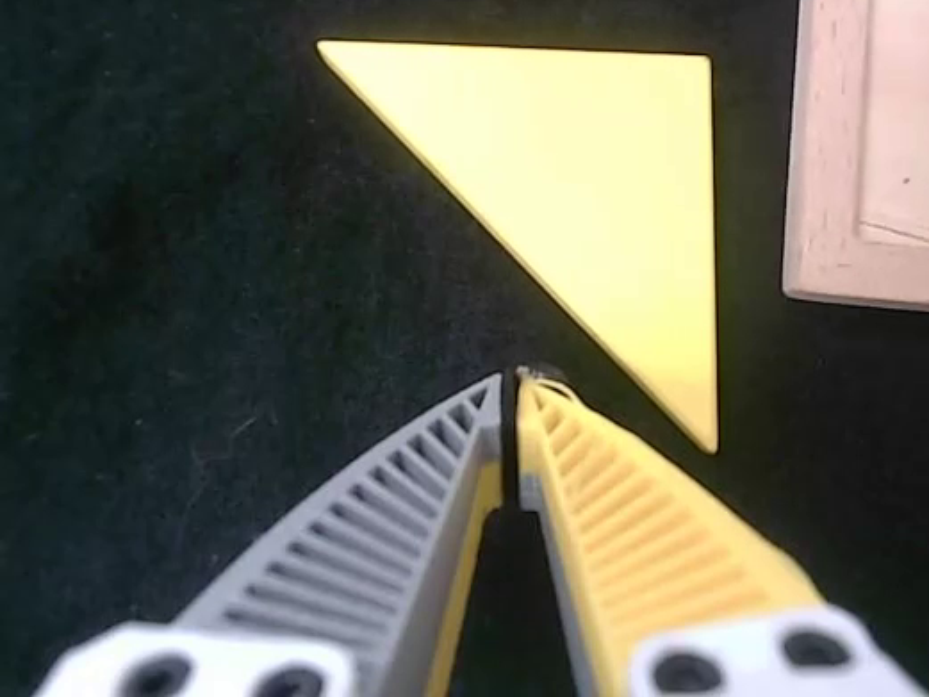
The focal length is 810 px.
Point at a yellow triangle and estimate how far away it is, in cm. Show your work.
Pixel: (589, 180)
Opposite edges: (510, 252), (708, 59)
Apparent span = √((708 - 510)² + (252 - 59)²) = 277 px
True span ≈ 4.9 cm
Distance = focal length · true span / apparent span = 810 · 4.9 / 277 = 14.3 cm
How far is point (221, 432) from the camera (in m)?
0.137
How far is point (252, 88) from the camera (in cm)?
14.3
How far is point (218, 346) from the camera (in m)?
0.138
